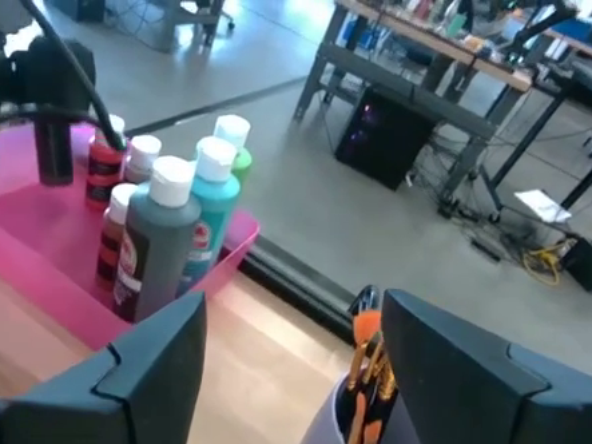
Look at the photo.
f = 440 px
Side offset from my fingertips to the dark bottle seen at (x=163, y=214) (inches)? 3.1 inches to the left to line up with the dark bottle seen at (x=163, y=214).
How far are the fingers' ends from the blue bottle seen at (x=217, y=185) (inches)? Estimated at 9.1 inches.
Tell me the sideways offset of the pink tray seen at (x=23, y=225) relative to the end effector. (in inches) Looks like 9.7 inches to the left.
12 inches forward along the gripper axis — would that still leave it short of the dark bottle seen at (x=163, y=214)? Answer yes or no. no
How far away along the pointing direction is the pink tray from the gripper fingertips (inches)? I'd say 12.0 inches.
